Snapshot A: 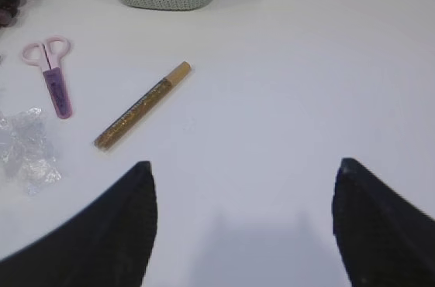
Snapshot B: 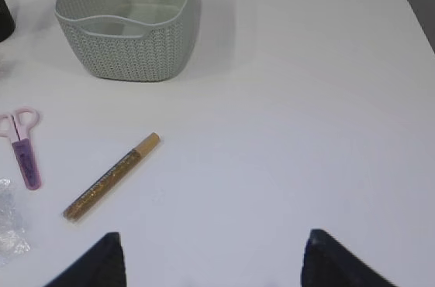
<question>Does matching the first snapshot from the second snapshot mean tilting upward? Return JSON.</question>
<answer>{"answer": "no"}</answer>
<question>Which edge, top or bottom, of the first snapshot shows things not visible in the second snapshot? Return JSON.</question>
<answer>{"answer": "bottom"}</answer>
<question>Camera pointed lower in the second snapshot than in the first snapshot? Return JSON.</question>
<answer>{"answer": "no"}</answer>
